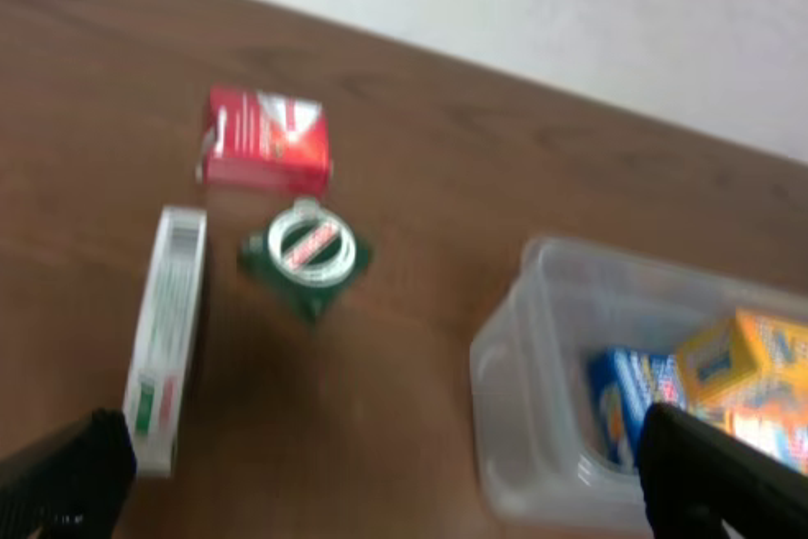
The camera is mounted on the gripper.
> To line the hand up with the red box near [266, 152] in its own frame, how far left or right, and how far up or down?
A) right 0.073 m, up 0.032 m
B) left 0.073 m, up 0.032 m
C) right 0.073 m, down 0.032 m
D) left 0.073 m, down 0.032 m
D)
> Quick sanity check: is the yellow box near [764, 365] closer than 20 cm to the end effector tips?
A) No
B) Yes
A)
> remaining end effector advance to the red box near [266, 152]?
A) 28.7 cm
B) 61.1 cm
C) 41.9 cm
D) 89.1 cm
A)
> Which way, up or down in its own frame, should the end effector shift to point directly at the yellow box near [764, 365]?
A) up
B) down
B)
